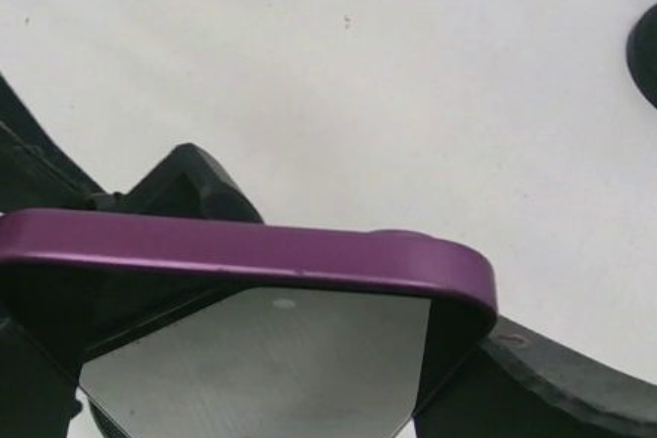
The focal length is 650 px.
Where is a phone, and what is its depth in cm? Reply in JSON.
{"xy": [245, 283], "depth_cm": 9.3}
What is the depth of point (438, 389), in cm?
11.7
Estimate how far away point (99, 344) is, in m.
0.116
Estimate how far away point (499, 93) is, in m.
0.429
